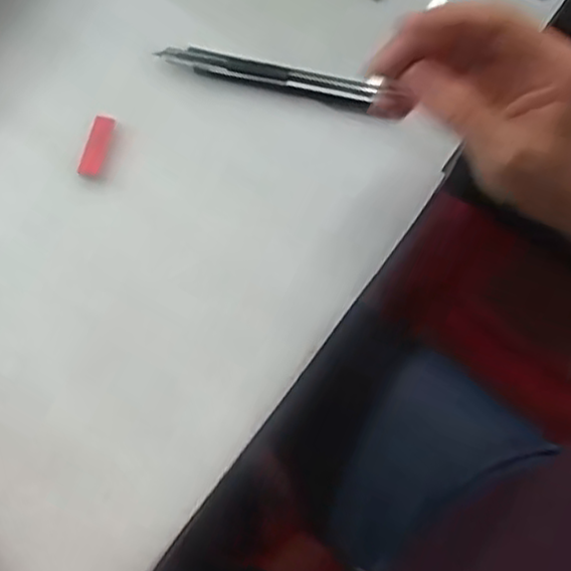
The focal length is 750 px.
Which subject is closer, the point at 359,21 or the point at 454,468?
the point at 359,21

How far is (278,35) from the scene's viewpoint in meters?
0.516

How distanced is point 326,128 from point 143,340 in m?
0.160

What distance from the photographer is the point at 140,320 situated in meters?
0.374

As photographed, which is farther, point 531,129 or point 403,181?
point 403,181

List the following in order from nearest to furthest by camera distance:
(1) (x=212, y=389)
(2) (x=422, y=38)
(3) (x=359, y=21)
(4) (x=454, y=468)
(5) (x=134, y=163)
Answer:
(2) (x=422, y=38), (1) (x=212, y=389), (5) (x=134, y=163), (3) (x=359, y=21), (4) (x=454, y=468)

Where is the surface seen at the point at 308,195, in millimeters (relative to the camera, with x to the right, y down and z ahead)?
(12, -50, 414)

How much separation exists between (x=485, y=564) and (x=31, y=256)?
0.842 ft

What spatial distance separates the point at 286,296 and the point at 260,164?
80 mm

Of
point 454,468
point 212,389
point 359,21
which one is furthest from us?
point 454,468

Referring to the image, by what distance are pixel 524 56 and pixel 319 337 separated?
0.519 ft

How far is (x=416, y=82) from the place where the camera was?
325 mm

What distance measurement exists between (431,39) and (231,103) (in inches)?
5.75

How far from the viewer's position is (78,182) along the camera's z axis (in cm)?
39.4

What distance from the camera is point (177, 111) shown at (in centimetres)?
41.4

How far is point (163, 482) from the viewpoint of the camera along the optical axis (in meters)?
0.348

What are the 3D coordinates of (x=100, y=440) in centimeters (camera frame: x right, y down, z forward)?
(-8.9, 7.4, 35.4)

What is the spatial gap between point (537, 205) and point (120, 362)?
0.698ft

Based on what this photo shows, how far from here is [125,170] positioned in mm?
401

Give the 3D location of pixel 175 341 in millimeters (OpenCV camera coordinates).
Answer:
(-56, 27, 372)

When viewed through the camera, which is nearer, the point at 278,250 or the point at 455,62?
the point at 455,62

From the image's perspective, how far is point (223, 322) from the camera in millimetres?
378

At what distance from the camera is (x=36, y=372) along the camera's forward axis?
1.179ft
